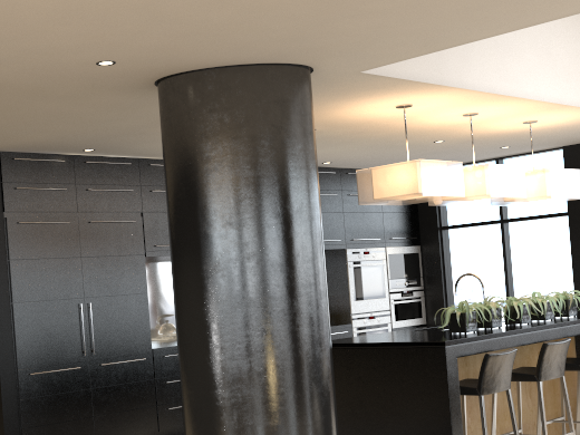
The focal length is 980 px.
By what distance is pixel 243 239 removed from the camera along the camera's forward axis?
5.44 m

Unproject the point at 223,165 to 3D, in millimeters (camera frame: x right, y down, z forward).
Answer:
(-369, -286, 5472)

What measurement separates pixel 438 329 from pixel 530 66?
2197 mm

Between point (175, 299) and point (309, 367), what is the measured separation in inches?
33.7

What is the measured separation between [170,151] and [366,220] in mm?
5736

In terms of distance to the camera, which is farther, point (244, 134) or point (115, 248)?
point (115, 248)

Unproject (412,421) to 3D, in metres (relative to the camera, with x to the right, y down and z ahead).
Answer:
(0.80, 1.35, 6.56)

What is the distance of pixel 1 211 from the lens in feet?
24.9

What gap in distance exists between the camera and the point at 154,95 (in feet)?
20.0

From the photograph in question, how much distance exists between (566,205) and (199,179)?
20.8ft

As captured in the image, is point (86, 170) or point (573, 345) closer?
point (86, 170)

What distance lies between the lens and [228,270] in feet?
17.8

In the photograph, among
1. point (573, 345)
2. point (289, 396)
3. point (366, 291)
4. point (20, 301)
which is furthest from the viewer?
point (366, 291)

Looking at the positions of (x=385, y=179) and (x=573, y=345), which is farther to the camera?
(x=573, y=345)

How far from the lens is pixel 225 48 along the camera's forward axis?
511 centimetres

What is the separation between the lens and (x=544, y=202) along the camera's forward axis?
8940mm

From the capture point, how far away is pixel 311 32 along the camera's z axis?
4972mm

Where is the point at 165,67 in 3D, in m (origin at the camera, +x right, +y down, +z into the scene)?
(-0.68, -0.82, 5.39)

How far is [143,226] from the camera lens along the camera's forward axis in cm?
866

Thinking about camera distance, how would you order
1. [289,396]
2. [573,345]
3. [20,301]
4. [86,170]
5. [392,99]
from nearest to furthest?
1. [289,396]
2. [392,99]
3. [20,301]
4. [86,170]
5. [573,345]

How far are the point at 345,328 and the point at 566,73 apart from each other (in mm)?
3800

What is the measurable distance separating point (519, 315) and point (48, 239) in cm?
372

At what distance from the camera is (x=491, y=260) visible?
11.4 m
